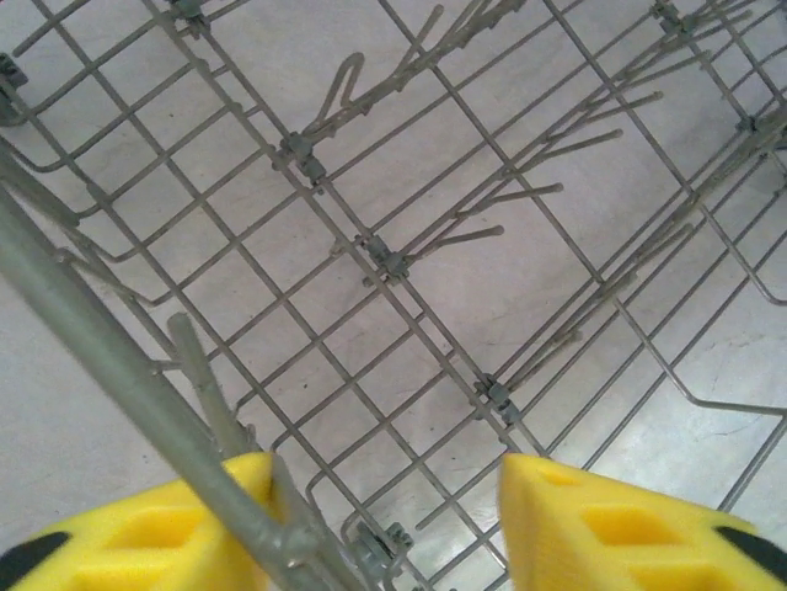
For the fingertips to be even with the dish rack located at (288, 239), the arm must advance 8.8 inches.
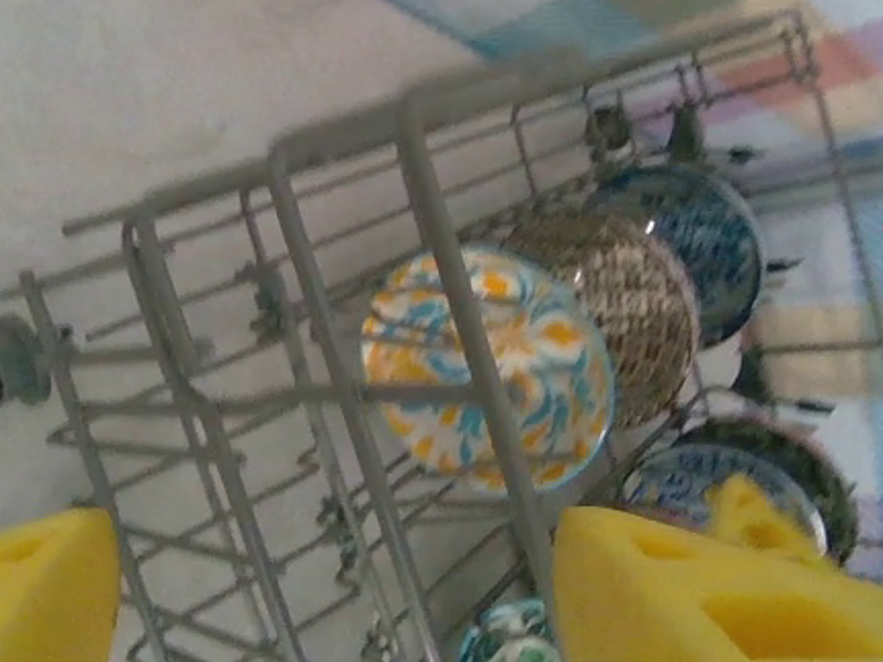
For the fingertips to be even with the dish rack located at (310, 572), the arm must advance 8.3 inches.
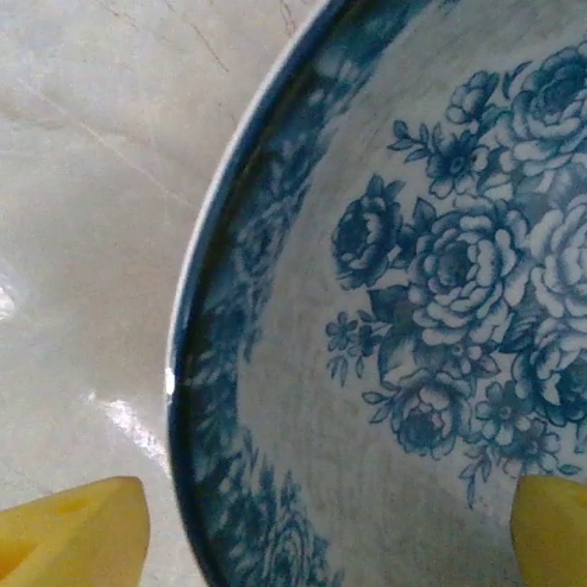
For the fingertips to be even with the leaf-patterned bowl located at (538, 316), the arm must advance 0.9 inches.
